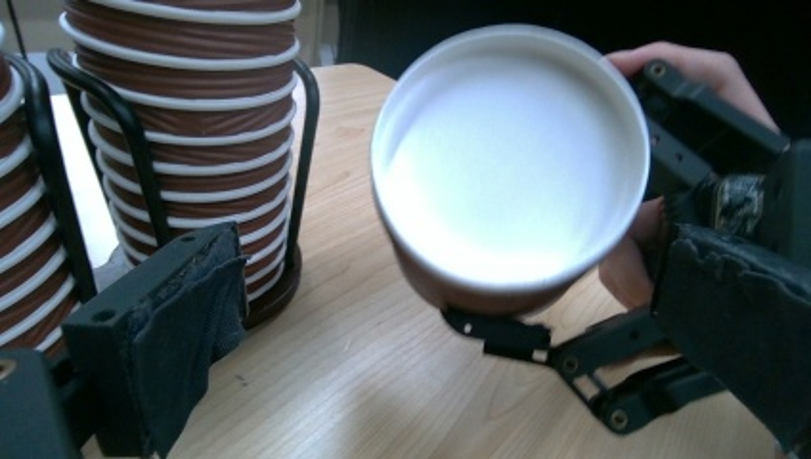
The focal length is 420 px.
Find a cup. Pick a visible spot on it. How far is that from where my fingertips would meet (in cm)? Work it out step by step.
Where the fingertips would meet: at (441, 257), depth ≈ 11.4 cm
Cup: at (511, 136), depth ≈ 10.4 cm
Ahead = object depth − fingertip depth = 10.4 − 11.4 = -1.0 cm
Right of the fingertips ≈ 1.7 cm
Down from the fingertips ≈ -3.1 cm
Distance = √(ahead² + right² + down²) = √((-1.0)² + 1.7² + (-3.1)²) = 3.7 cm
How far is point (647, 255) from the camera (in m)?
0.169
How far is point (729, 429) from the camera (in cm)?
23.7
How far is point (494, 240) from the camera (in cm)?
9.8
